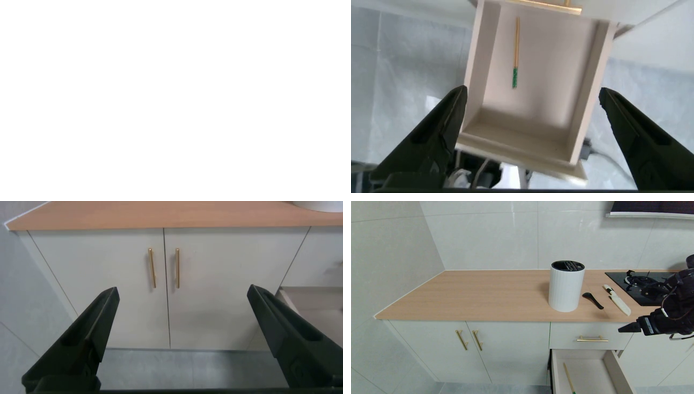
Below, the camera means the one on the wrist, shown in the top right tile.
### depth of the spot at pixel column 374, row 21
Use a full sentence.
From the viewpoint of this photo, the spot at pixel column 374, row 21 is 100.5 centimeters away.

### Which is closer to where the photo was taken from, the drawer seen at column 528, row 155 or the green-tipped chopstick seen at column 516, row 54? Use a full sentence.
When the drawer seen at column 528, row 155 and the green-tipped chopstick seen at column 516, row 54 are compared by distance to the camera, the closer is the drawer.

### Which is nearer to the camera, would you say: the spot at pixel column 460, row 138 or the spot at pixel column 381, row 109? Use a full sentence.
Of the spot at pixel column 460, row 138 and the spot at pixel column 381, row 109, the one in front from the camera's view is the spot at pixel column 460, row 138.

### Is the spot at pixel column 588, row 98 nearer to the point the photo was taken from than the spot at pixel column 686, row 85? Yes or no?
Yes

### Is the spot at pixel column 567, row 40 less than 40 centimeters away from where the picture was taken? Yes or no?
No

